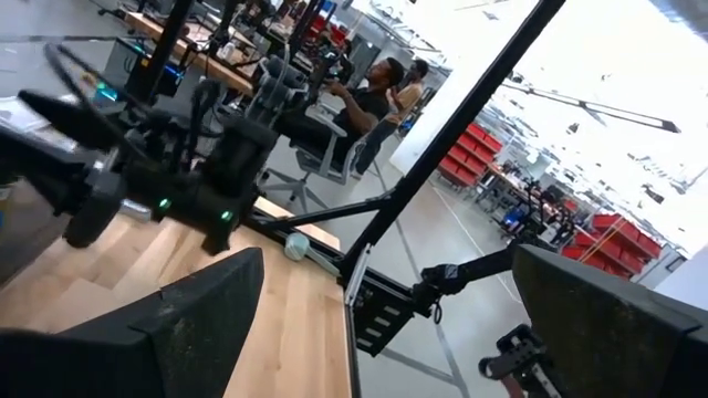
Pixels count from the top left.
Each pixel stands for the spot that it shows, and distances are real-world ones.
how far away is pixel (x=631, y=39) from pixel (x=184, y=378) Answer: 4.88 m.
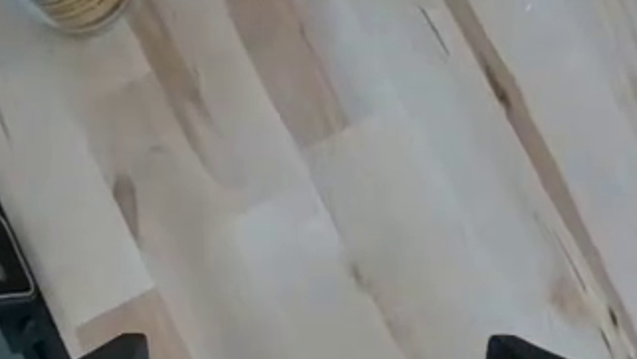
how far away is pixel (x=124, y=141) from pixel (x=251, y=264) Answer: 0.09 m.
